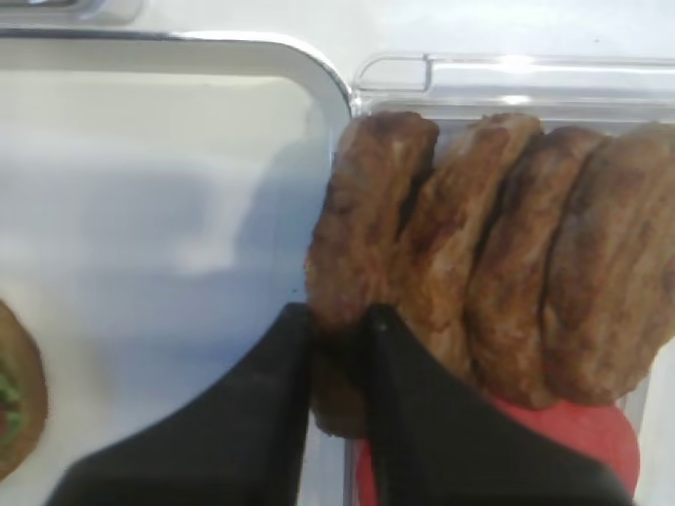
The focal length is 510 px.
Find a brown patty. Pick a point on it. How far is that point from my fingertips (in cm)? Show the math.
Where the fingertips would meet: pixel (338, 342), depth ≈ 12.2 cm
Brown patty: pixel (507, 279), depth ≈ 13.9 cm
Ahead = object depth - fingertip depth = 13.9 - 12.2 = 1.7 cm
Right of the fingertips ≈ 4.5 cm
Down from the fingertips ≈ -1.4 cm
Distance = √(ahead² + right² + down²) = √(1.7² + 4.5² + (-1.4)²) = 5.0 cm
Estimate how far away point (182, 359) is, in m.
0.210
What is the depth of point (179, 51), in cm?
17.0
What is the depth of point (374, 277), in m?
0.111
